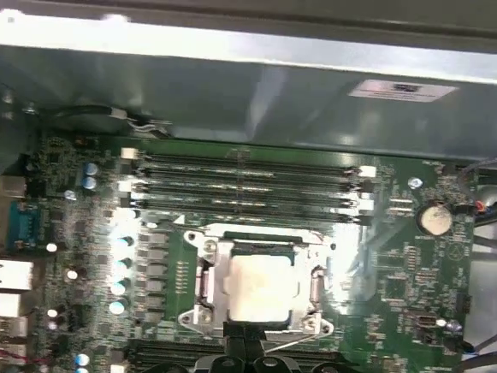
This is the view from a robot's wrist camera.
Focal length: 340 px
1. If the right half of the photo were blacked out, could you still see the part of the green motherboard near (395, 290)?
no
2. Sharing only one half of the picture, left or right, which half would mostly leave out the green motherboard near (395, 290)?
left
